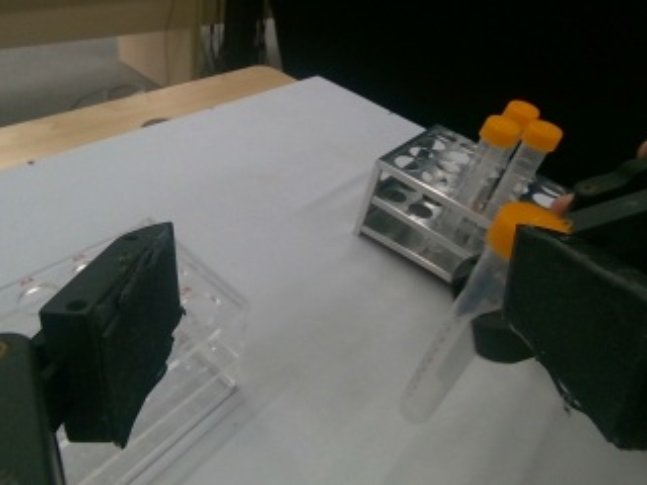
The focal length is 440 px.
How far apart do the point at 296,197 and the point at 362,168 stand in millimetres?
96

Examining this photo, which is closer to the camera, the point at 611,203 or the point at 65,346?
the point at 65,346

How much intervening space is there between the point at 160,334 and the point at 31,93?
215.9cm

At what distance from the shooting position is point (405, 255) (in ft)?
1.14

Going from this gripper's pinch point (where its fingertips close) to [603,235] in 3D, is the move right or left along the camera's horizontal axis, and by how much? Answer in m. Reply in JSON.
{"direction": "right", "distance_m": 0.103}

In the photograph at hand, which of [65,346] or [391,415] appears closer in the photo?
[65,346]

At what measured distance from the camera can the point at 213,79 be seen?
1.968 ft

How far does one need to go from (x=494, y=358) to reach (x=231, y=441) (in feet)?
0.47

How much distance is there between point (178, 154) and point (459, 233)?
0.26 m

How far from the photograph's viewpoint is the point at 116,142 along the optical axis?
1.314ft

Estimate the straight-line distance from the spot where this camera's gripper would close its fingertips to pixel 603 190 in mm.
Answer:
124

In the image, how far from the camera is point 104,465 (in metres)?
0.19

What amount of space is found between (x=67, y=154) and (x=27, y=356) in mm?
373

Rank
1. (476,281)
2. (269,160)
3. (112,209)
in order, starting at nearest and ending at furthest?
(476,281)
(112,209)
(269,160)

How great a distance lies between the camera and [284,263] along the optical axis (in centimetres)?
32.9

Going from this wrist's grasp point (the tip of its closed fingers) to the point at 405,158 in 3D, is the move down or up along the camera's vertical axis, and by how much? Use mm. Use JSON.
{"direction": "up", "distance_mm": 65}

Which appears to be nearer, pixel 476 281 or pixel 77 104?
pixel 476 281

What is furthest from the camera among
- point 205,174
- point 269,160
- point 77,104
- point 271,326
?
point 77,104

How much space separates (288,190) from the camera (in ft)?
1.31

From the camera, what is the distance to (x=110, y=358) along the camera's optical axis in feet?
0.22

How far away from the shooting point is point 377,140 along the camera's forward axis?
0.51 meters

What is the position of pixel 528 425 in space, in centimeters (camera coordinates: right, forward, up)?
(12.3, 27.0, -11.0)

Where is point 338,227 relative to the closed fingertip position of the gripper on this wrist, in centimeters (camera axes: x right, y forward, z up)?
(0.9, 26.3, 1.5)

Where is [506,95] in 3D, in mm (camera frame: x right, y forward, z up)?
(416, 1027, 335)

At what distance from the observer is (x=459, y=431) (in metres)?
0.26

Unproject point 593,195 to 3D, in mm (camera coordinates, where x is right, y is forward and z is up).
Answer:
(104, 175, 18)

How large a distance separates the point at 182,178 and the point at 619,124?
0.89m
